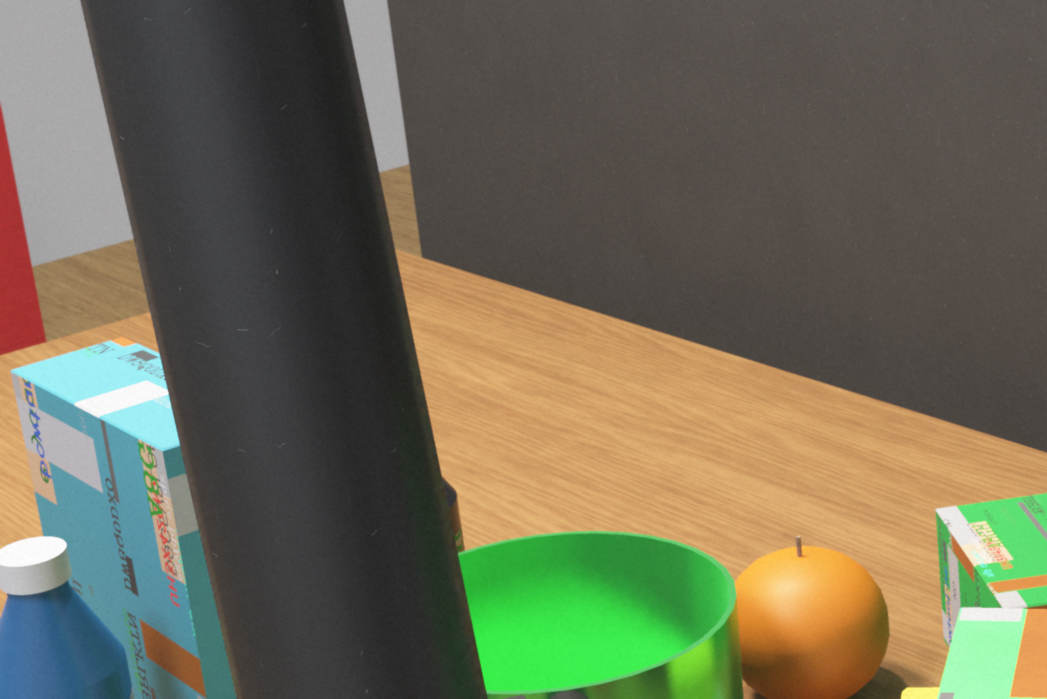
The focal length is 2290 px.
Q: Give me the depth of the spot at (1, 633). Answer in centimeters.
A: 96.2 cm
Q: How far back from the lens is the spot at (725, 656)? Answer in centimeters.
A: 100.8 cm
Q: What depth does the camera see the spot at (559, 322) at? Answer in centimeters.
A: 175.2 cm
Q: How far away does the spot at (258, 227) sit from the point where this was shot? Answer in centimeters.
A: 60.4 cm
